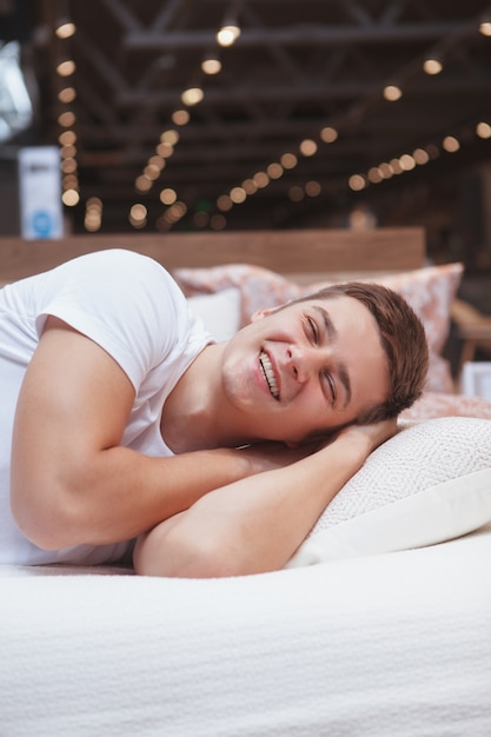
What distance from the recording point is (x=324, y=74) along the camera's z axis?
37.0ft

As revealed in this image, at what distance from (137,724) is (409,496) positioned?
0.58 meters

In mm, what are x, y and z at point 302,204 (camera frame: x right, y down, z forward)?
(1742, -5064, 29969)

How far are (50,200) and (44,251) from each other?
2.26ft

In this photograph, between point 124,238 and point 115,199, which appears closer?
point 124,238

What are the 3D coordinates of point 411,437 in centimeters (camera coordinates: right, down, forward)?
(29, 12, 171)

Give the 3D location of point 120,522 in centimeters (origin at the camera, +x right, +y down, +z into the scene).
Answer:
(-19, 23, 146)

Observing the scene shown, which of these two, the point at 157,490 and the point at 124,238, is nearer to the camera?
the point at 157,490

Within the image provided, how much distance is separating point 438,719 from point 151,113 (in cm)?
1333

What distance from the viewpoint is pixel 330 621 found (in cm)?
127

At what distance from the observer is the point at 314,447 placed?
71.5 inches

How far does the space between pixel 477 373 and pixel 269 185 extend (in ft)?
71.5

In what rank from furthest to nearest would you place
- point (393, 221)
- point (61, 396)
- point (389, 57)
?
1. point (393, 221)
2. point (389, 57)
3. point (61, 396)

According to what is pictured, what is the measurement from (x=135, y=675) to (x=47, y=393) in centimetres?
41

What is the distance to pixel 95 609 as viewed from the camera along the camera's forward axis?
1271 mm

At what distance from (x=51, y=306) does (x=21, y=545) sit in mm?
408

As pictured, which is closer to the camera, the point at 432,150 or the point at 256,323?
the point at 256,323

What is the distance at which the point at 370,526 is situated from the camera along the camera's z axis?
5.03 ft

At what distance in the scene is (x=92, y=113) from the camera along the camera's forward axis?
1648 centimetres

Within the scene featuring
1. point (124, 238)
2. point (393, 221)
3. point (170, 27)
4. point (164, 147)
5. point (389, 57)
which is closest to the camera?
point (124, 238)

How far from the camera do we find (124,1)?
1047 cm

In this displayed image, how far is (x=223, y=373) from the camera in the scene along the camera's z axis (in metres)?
1.66

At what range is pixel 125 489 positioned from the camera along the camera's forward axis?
1.43 metres
